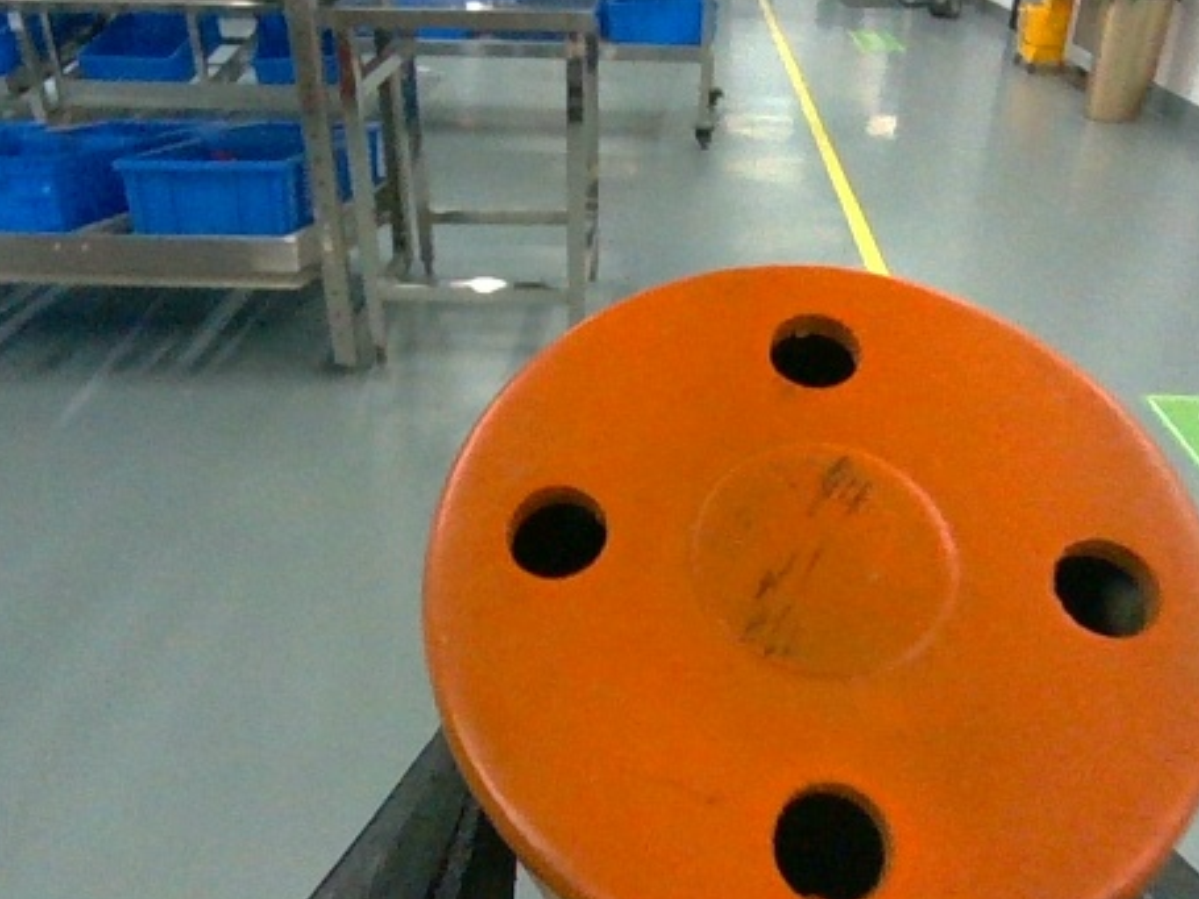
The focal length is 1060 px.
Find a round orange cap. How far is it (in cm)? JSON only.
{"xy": [820, 628], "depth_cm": 6.4}
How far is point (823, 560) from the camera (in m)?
0.07
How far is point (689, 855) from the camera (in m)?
0.06
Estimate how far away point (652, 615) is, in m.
0.07
